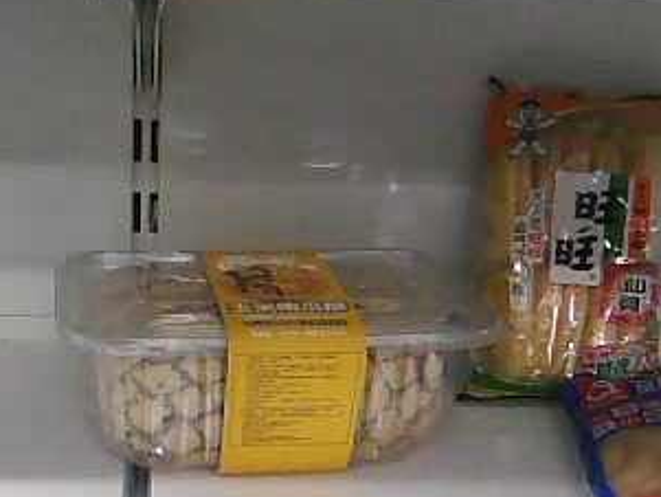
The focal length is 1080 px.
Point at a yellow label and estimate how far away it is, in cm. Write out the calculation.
Location: (297, 341)
Edges: (229, 364), (365, 352)
Size in the image = √((365 − 229)² + (364 − 352)²) = 137 px
Actual size ≈ 7.0 cm
Distance from the camera = focal length × actual size / size in the image = 1080 × 7.0 / 137 = 55.2 cm
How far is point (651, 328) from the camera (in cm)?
68.9
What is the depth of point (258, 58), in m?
0.70
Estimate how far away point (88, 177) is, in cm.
73.0
